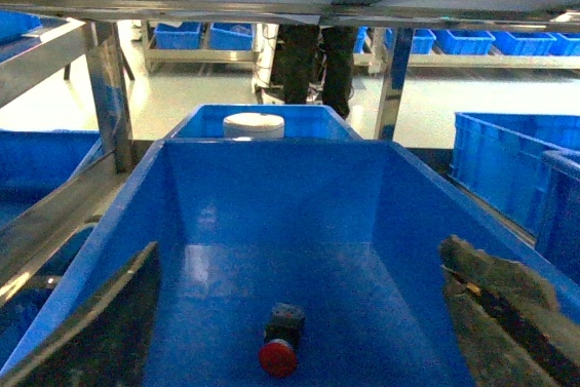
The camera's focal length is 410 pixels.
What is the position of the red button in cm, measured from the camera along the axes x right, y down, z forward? 1.7, 18.5, 40.6
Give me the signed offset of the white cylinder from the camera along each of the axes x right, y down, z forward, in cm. -2.8, -10.4, 92.3
